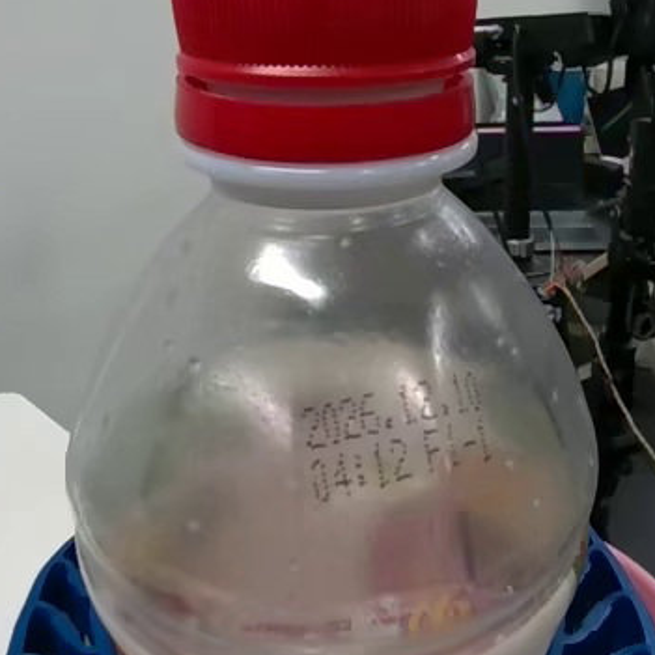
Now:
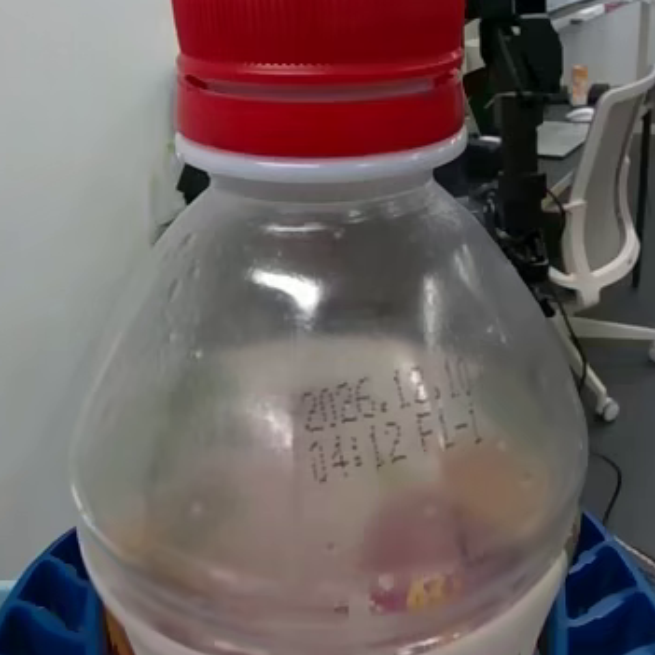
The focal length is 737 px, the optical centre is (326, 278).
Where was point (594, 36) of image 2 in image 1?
out of view
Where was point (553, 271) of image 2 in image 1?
out of view
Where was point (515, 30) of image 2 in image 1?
out of view
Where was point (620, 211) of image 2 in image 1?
out of view
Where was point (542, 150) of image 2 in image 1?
out of view
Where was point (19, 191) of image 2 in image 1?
[182, 166]
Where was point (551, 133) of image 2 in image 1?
out of view
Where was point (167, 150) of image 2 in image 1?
hidden
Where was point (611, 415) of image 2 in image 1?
out of view
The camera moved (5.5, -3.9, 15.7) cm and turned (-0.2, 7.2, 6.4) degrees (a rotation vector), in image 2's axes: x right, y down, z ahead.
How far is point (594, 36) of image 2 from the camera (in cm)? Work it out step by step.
Same point in image 1: out of view, so can't triangulate
Depth by eye ≈ 363.0 cm
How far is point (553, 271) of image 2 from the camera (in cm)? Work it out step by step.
Same point in image 1: out of view, so can't triangulate
Depth by eye ≈ 197.3 cm
